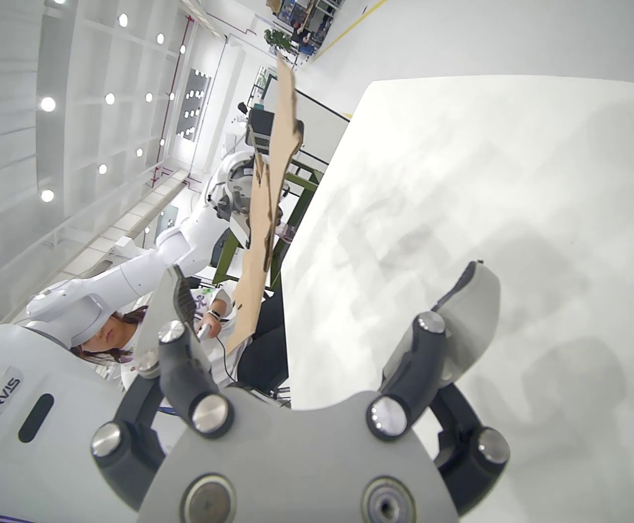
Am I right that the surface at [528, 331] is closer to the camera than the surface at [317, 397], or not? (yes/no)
yes
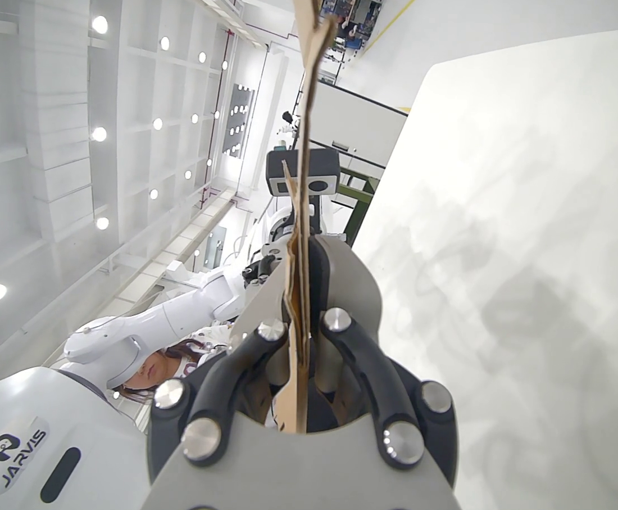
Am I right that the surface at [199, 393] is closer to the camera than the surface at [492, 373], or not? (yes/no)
yes
